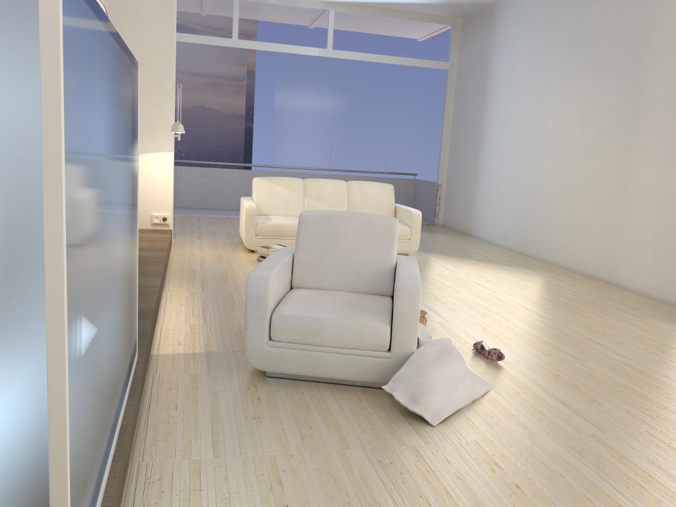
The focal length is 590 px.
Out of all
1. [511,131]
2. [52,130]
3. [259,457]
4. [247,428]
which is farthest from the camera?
[511,131]

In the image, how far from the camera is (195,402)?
9.20 feet

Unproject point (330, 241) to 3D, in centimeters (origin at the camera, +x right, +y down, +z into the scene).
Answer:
(-5, -7, 359)

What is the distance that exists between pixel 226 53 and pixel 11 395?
15545 mm

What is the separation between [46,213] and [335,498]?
4.85 ft

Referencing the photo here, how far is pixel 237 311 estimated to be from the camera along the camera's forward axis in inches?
172

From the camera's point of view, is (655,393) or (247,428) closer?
(247,428)

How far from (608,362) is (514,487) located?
1.86 metres

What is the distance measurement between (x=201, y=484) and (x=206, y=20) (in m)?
15.2

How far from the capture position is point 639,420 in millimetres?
2920

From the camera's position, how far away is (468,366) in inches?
139

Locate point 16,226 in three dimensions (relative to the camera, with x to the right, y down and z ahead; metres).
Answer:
(-0.61, -0.05, 1.12)

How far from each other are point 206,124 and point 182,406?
13.5 meters

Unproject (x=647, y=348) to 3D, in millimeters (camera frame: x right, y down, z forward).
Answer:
(2186, 668, 4129)

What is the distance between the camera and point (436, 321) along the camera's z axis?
4463mm

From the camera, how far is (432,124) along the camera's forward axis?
33.9ft

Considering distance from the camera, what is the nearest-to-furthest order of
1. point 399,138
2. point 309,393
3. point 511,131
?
1. point 309,393
2. point 511,131
3. point 399,138

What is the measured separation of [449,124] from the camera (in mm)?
10373

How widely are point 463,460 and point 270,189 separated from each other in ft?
17.5

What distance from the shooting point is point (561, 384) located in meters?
3.34

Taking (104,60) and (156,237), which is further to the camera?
(156,237)

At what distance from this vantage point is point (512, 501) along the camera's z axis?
84.9 inches

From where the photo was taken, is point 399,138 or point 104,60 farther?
point 399,138
